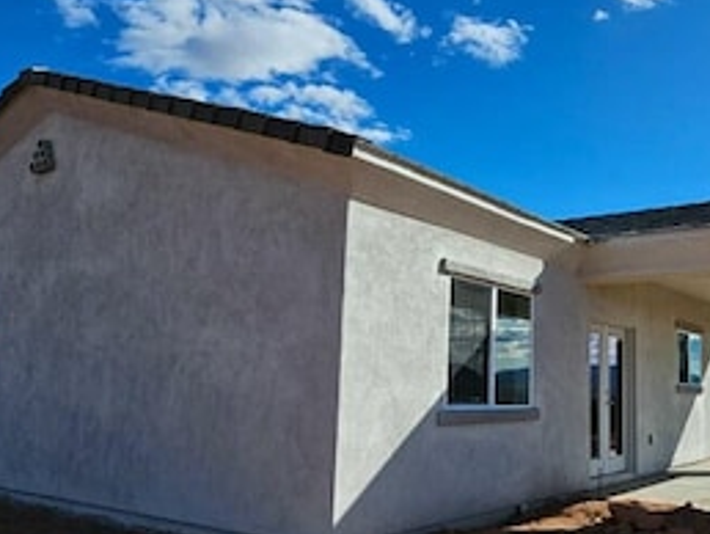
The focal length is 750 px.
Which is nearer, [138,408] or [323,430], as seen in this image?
[323,430]

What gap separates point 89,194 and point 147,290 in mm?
1749

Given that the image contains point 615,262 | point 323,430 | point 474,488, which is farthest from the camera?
point 615,262

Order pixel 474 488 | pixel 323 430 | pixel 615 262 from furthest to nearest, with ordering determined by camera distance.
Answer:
pixel 615 262
pixel 474 488
pixel 323 430

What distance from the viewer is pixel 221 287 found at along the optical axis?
783cm

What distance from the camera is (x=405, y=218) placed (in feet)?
24.8

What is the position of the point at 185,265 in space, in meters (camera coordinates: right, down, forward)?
(-1.65, 0.02, 8.22)

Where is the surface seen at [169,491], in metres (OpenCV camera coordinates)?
(-1.78, 2.28, 7.89)

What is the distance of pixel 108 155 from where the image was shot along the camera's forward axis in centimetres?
945

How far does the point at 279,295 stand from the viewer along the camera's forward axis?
24.0ft

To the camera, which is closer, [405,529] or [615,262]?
[405,529]

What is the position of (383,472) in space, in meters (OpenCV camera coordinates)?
(0.31, 1.95, 7.07)

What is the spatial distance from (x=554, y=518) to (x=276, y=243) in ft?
15.2

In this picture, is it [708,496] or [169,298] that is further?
[708,496]

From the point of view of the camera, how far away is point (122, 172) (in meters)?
9.24

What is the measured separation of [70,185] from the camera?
998cm

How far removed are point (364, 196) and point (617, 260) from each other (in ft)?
13.9

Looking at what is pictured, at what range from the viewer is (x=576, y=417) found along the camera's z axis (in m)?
9.86

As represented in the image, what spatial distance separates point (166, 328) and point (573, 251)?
516 centimetres

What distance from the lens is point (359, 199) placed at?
708 centimetres

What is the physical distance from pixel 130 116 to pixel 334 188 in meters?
3.08

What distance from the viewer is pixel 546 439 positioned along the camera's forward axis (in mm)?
9263

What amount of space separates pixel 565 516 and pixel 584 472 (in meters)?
1.48
